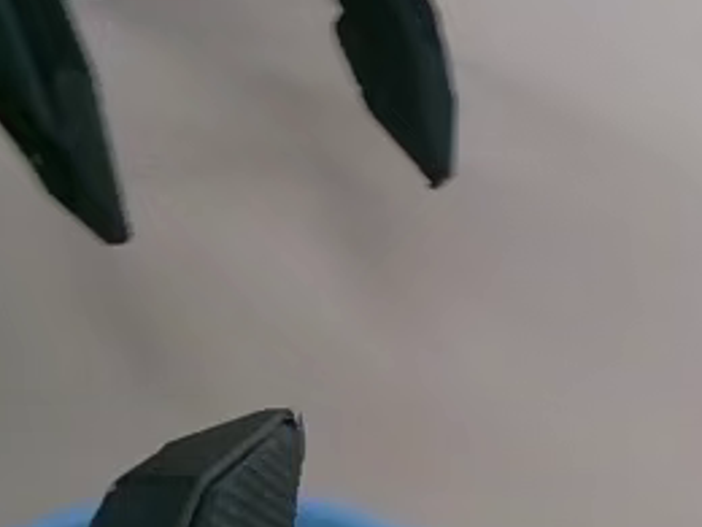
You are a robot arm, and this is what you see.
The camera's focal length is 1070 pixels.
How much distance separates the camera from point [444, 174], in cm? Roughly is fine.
28 cm.
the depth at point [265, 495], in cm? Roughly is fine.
9 cm.
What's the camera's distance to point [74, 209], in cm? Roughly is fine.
21 cm.
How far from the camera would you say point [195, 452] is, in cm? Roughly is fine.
9 cm.
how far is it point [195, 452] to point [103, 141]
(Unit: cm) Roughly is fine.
13 cm.
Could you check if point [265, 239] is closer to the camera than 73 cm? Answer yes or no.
Yes.
